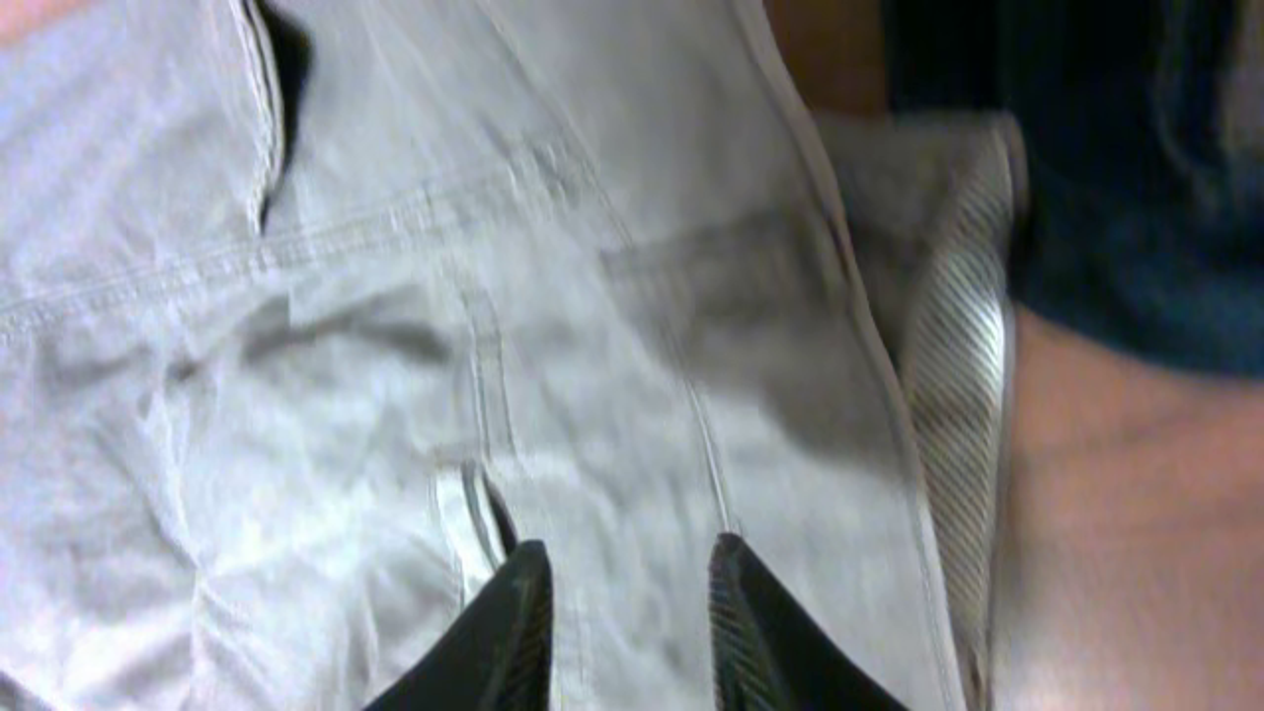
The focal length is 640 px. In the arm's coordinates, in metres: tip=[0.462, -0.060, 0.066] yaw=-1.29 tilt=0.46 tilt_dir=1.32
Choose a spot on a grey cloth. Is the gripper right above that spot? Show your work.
Grey cloth: pixel (484, 265)
Spot straight below the gripper: (736, 447)
Offset right in the image ≈ -0.074 m
Offset up in the image ≈ 0.041 m
Image right, in the arm's axes = (cos(yaw), sin(yaw)) = (cos(-1.29), sin(-1.29)) = (0.277, -0.961)
Image up, in the arm's axes = (-sin(yaw), cos(yaw)) = (0.961, 0.277)
Move = offset right × image right + offset up × image up = -0.074 × (0.277, -0.961) + 0.041 × (0.961, 0.277) = (0.019, 0.082) m
Target = tip + move = (0.462, -0.060) + (0.019, 0.082) = (0.481, 0.022) m
Distance to move = √(0.019² + 0.082²) = 0.084 m
Lined up (within 0.02 m)? 0.084 ≥ 0.02, so no
